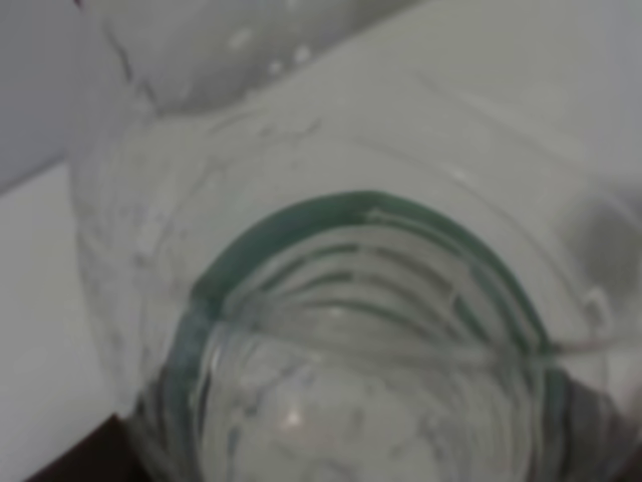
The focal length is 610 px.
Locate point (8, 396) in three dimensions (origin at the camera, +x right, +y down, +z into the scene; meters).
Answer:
(-0.140, 0.066, 0.269)

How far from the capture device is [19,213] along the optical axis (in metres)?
0.325

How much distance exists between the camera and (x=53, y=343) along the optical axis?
0.917ft

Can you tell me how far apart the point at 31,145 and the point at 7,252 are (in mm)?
84

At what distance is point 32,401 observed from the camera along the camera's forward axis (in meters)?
0.266

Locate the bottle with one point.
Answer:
(351, 331)

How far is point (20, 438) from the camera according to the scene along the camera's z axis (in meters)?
0.258

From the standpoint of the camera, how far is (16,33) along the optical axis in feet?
1.200

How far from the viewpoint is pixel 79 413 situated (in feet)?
0.848

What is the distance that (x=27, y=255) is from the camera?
0.309 meters

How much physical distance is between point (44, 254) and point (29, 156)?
0.085 metres

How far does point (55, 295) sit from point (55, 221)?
4.8cm

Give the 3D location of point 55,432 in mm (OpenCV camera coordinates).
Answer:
(-113, 78, 256)

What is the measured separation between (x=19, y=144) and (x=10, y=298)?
0.111 metres

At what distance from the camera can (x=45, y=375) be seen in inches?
10.67
